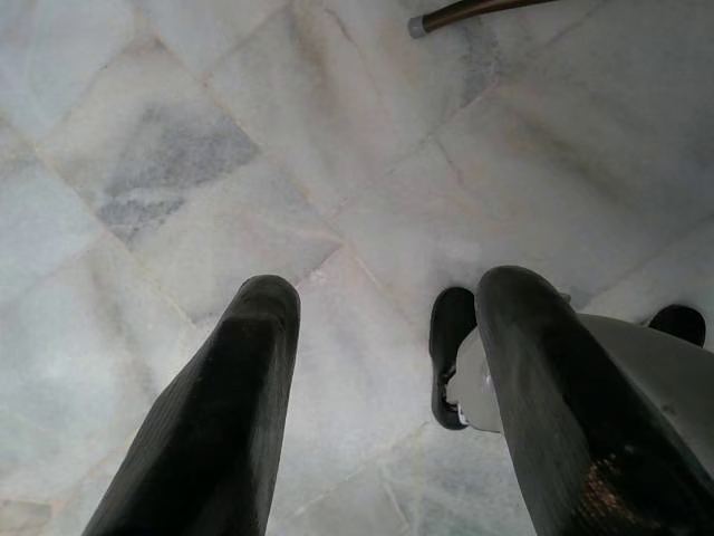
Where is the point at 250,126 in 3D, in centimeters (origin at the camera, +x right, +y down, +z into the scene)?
(-15.7, -19.9, 64.2)

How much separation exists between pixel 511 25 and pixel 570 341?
0.67 m

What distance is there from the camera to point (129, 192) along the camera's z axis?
658mm

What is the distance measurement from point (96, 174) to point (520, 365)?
732 mm

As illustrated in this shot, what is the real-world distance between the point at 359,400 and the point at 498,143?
406 mm

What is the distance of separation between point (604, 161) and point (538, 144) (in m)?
0.09

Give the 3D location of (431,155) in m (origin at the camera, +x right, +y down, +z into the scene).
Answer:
(0.097, -0.154, 0.627)

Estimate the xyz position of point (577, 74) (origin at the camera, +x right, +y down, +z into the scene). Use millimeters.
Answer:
(295, -262, 612)

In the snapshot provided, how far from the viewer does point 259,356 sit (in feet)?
0.22

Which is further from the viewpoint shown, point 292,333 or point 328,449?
point 328,449

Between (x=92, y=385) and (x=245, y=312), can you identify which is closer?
(x=245, y=312)

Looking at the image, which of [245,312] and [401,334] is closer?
[245,312]

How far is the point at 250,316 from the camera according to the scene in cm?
7.8

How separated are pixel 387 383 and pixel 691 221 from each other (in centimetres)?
46.6

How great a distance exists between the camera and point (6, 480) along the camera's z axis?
2.247 feet

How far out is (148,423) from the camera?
6.1cm

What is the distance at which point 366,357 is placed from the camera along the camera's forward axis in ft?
2.10

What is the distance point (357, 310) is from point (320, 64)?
35.1cm

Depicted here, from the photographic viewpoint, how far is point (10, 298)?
67.5 cm

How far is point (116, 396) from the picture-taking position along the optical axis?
2.192 ft

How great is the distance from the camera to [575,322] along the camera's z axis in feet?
0.26
